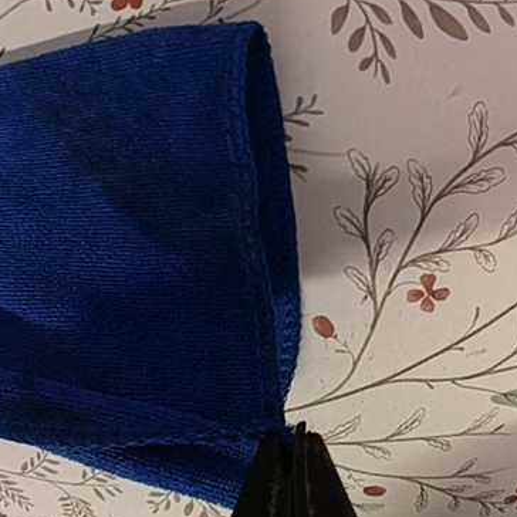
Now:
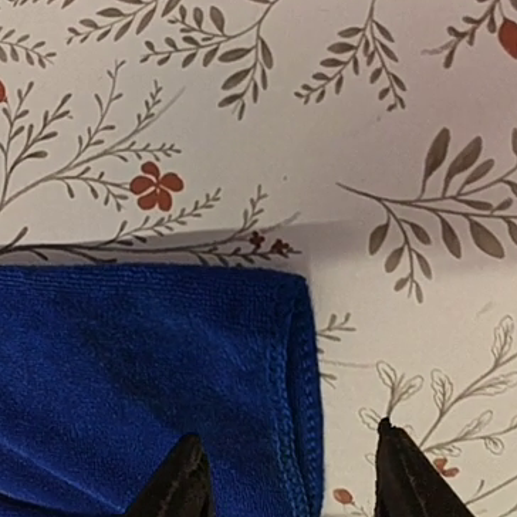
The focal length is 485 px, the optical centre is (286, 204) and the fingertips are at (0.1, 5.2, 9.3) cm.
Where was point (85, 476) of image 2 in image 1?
[18, 287]
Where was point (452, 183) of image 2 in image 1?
out of view
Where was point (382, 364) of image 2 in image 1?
[354, 152]
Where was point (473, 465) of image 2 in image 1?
[465, 285]
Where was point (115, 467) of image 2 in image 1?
[52, 276]
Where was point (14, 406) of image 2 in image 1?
out of view
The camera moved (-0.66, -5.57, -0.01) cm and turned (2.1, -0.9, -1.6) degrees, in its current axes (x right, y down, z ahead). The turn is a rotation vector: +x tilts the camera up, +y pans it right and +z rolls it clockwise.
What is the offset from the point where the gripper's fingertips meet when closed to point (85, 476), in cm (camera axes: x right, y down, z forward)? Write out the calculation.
Match in image 1: (18, 287)
Lens distortion: too large to triangulate
Depth by eye ≈ 14.0 cm
Right of the camera ≈ -7.0 cm
Down from the camera ≈ 9.4 cm
Offset = (right, down, depth) - fingertips = (-7.0, 9.4, 14.0) - (0.1, 5.2, 9.3) = (-7.1, 4.2, 4.7) cm
Between the fingers? no
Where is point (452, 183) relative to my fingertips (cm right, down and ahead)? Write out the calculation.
Match in image 1: out of view, so can't triangulate
Depth by eye ≈ 12.5 cm
Right of the camera ≈ 4.5 cm
Down from the camera ≈ -0.5 cm
Offset = (right, down, depth) - fingertips = (4.5, -0.5, 12.5) - (0.1, 5.2, 9.3) = (4.4, -5.7, 3.2) cm
Between the fingers? no
